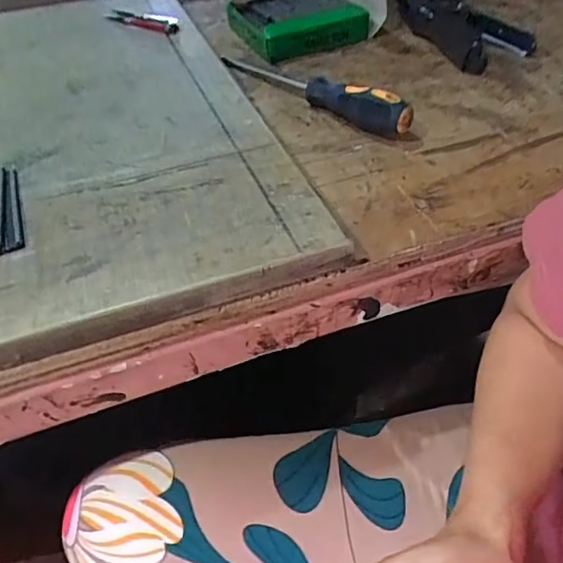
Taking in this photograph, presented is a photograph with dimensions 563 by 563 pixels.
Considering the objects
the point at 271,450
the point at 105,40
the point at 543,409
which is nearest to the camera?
the point at 543,409

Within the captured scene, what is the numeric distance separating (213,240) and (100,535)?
0.732 feet

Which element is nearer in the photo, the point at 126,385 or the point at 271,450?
the point at 126,385

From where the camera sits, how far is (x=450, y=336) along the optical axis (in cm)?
91.4

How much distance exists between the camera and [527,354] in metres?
0.377

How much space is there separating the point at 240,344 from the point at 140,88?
0.282 meters

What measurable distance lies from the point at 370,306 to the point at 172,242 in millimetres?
151

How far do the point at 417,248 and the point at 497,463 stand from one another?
0.152m

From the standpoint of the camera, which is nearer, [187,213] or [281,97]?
[187,213]

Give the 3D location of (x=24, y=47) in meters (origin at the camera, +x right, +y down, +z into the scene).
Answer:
(-0.272, -0.248, 0.572)

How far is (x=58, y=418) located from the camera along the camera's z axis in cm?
34.8

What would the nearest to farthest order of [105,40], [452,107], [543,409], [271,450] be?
[543,409]
[271,450]
[452,107]
[105,40]

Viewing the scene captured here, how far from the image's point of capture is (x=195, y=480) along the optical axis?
1.299 ft

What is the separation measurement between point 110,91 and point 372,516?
427 millimetres

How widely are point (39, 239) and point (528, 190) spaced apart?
370 millimetres

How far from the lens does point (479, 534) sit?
0.259m

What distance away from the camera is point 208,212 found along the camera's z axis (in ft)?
1.233

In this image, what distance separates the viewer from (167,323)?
13.25 inches

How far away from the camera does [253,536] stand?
0.379 metres

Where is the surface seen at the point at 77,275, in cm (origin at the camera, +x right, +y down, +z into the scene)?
(-12.6, -0.4, 33.5)

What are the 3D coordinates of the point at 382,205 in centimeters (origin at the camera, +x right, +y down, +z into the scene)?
(7.8, -5.9, 41.7)

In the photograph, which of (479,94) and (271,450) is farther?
(479,94)

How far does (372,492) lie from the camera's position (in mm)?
398
